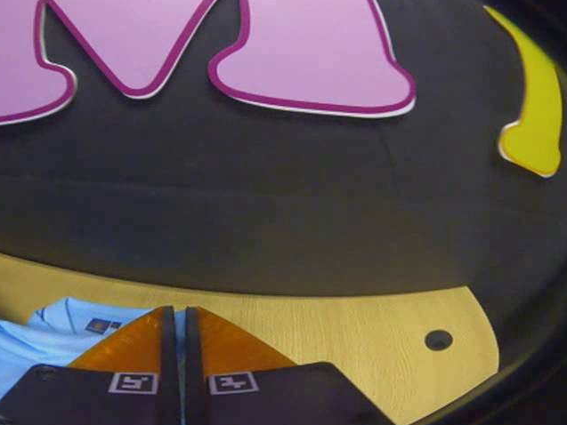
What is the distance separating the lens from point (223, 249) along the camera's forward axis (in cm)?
31.1

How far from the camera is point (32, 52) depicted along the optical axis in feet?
0.34

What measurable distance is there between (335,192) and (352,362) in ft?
0.88

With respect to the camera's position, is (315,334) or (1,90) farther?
(315,334)

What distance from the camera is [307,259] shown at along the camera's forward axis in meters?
0.34

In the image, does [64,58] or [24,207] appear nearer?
[64,58]

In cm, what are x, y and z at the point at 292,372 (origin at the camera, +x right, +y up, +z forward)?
(1.0, -6.0, 7.6)

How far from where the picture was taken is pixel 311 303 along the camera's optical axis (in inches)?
16.52

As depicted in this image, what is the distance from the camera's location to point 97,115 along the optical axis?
0.17 meters

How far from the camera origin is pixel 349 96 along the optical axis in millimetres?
194

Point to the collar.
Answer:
[87, 319]

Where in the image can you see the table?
(336, 327)

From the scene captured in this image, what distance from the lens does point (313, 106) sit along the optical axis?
19.7cm

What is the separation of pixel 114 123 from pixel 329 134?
18.1cm

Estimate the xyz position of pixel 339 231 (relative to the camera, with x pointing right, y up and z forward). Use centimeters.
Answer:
(6.7, -2.4, 30.4)

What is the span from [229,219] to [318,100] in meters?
0.16

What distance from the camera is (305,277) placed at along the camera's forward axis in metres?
0.37

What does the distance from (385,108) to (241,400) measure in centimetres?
23.9

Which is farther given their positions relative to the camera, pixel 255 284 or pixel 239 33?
pixel 255 284
